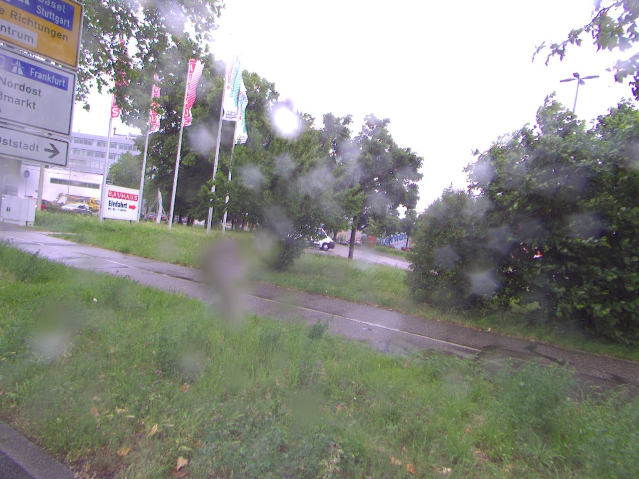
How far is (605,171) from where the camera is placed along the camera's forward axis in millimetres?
8108

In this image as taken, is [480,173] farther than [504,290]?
Yes

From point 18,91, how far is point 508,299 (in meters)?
11.4

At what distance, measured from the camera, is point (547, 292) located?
29.2ft

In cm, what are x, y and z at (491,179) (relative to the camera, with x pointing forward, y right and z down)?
(988, 408, -136)

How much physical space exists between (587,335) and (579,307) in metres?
1.97

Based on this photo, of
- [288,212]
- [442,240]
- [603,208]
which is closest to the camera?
[603,208]

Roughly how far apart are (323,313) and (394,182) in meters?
11.7

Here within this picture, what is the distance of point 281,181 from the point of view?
1159 cm

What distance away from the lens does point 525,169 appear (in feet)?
28.8

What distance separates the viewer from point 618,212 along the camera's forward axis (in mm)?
7484

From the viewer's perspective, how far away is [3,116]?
263 inches

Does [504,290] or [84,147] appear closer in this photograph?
[84,147]

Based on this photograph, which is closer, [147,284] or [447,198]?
[147,284]

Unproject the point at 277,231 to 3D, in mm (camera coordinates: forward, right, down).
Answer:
(13527, -1403, -254)

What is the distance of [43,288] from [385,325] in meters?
5.71

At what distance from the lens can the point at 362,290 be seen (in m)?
11.2

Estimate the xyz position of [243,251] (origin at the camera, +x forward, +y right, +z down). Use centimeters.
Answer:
(1802, -333, 51)

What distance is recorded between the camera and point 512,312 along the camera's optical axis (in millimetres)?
9760

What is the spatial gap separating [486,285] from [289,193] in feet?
22.9

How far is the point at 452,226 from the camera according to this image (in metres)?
9.74

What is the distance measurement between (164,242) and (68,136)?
9648 mm

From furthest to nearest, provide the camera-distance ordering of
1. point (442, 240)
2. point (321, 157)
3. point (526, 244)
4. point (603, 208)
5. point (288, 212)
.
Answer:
point (321, 157) > point (288, 212) > point (442, 240) > point (526, 244) > point (603, 208)
